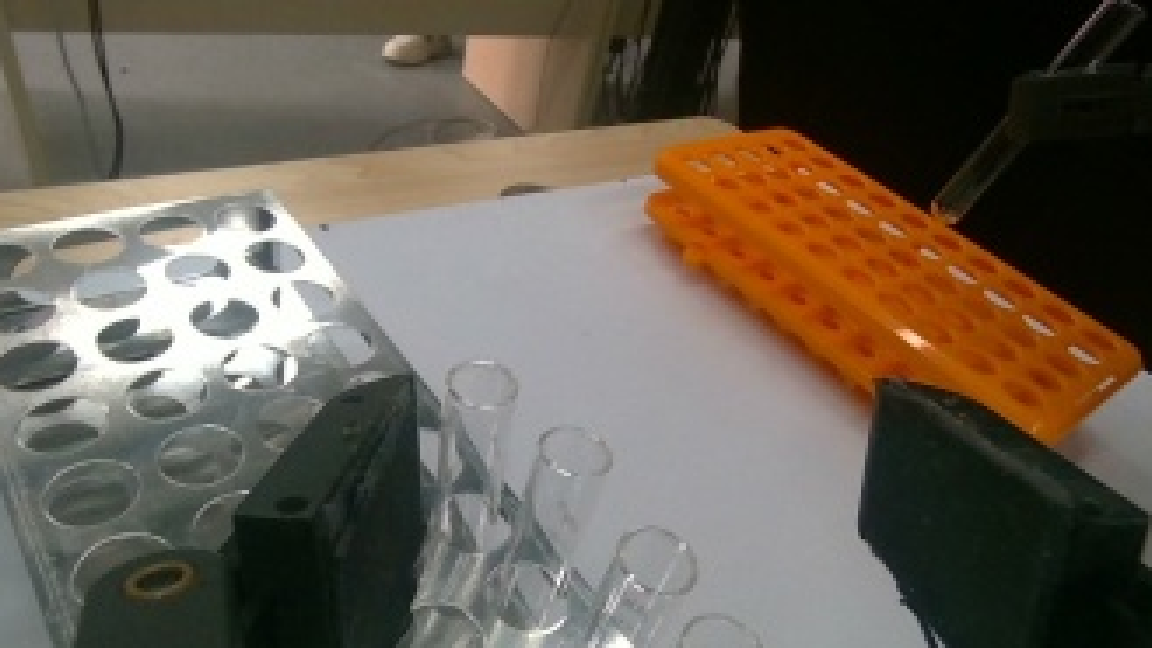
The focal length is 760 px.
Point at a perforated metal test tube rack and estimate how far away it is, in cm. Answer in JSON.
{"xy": [162, 331], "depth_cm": 20.6}
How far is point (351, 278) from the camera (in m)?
0.36
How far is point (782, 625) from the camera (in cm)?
27.2
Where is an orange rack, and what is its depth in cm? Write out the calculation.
Location: (898, 302)
Edges: (664, 155), (1080, 420)
Apparent size = √((1080 - 664)² + (420 - 155)²) = 493 px
True size ≈ 24.1 cm
Depth = focal length × true size / apparent size = 760 × 24.1 / 493 = 37.2 cm
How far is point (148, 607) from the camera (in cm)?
6.4
